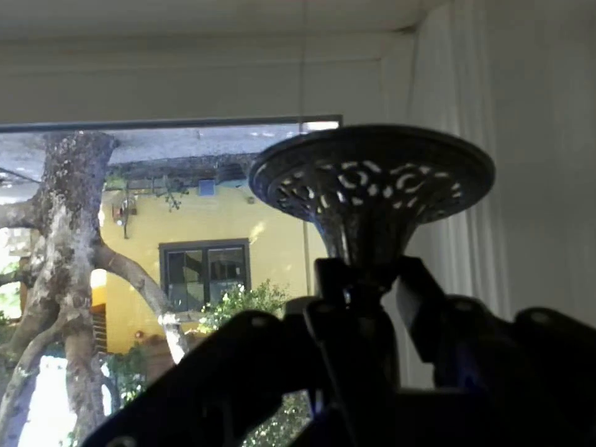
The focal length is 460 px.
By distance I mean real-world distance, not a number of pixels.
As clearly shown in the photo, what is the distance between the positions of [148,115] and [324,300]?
27.7 centimetres

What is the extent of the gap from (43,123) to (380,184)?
30.4 cm

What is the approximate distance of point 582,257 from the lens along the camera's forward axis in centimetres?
29.1

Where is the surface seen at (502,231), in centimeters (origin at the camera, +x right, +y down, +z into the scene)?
(13.0, 0.5, 29.3)

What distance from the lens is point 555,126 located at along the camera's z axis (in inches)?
11.79

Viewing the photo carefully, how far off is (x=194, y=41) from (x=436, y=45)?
181 mm

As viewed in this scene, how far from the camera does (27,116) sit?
1.122ft

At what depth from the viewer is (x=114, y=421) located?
8.5 centimetres

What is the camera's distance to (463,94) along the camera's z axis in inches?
11.98

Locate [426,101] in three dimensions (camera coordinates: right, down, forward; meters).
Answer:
(0.091, -0.087, 0.325)

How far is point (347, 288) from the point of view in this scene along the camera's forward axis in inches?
5.87

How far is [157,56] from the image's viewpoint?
353 mm

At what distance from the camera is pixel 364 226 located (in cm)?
15.5

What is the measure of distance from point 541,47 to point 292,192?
24.2 cm

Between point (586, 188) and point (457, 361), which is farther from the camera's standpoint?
point (586, 188)

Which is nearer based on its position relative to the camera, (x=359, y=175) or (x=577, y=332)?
(x=577, y=332)

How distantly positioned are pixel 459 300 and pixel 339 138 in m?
0.06

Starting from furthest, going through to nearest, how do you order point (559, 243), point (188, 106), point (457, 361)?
point (188, 106), point (559, 243), point (457, 361)

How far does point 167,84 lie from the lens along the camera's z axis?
35.6 cm

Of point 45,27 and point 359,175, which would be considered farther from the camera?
point 45,27

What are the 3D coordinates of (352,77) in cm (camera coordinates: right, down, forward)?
(4.3, -11.6, 36.2)

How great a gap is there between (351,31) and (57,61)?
228mm

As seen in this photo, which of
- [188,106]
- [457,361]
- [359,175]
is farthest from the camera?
[188,106]
